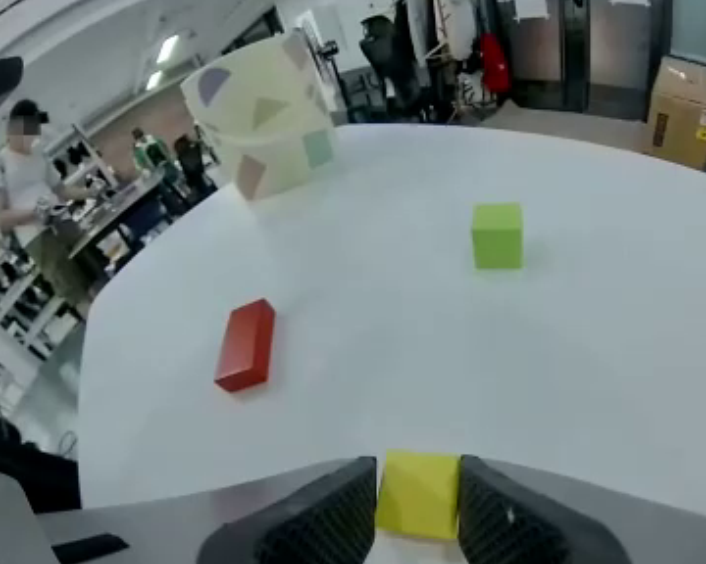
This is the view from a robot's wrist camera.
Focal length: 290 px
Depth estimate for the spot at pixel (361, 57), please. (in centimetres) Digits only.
353.3
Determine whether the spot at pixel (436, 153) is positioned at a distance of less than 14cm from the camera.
no
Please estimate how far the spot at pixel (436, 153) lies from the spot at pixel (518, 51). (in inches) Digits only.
132.8
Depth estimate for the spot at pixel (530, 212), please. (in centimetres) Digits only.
20.9
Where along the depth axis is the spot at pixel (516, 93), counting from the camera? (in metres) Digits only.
2.670
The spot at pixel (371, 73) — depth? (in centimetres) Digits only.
352.6
